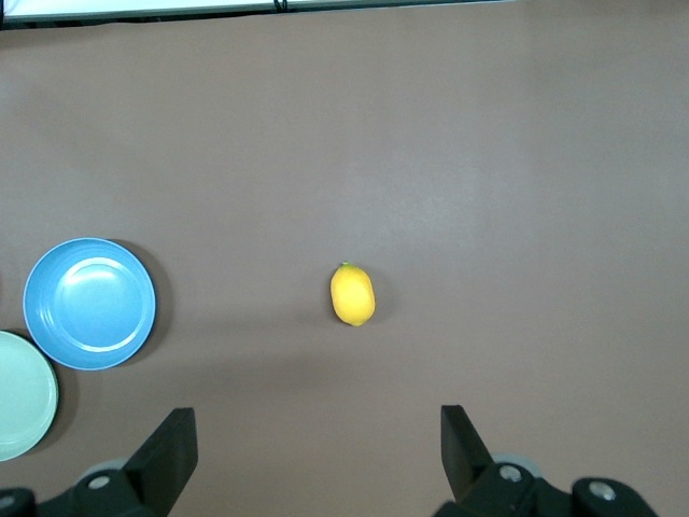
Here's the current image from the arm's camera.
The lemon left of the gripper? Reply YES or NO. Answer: NO
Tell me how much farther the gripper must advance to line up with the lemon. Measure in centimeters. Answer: 39.9
